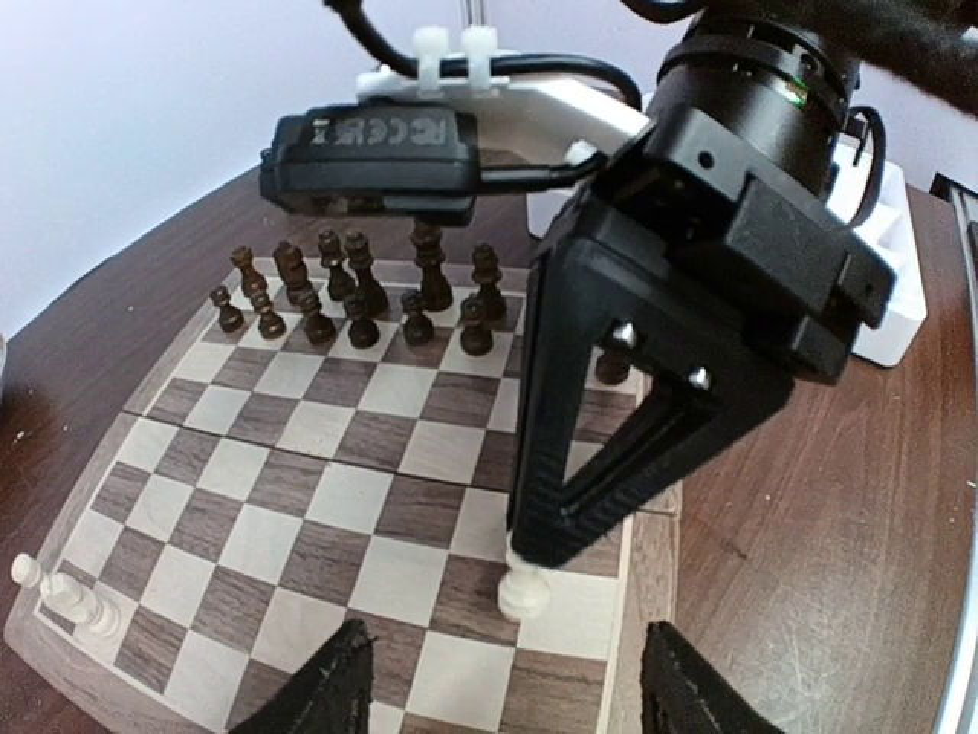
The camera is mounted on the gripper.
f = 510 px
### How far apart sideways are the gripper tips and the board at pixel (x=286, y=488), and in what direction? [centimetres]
Left 9.3 centimetres.

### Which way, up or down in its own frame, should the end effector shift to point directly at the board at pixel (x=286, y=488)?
Down.

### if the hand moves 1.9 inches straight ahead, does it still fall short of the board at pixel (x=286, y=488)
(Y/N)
Y.

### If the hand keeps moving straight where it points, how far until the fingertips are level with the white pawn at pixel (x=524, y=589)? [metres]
0.048 metres.

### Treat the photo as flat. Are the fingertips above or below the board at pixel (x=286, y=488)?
Below.

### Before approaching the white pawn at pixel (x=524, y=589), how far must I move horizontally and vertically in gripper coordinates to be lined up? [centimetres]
Right 0.5 centimetres; down 3.4 centimetres.

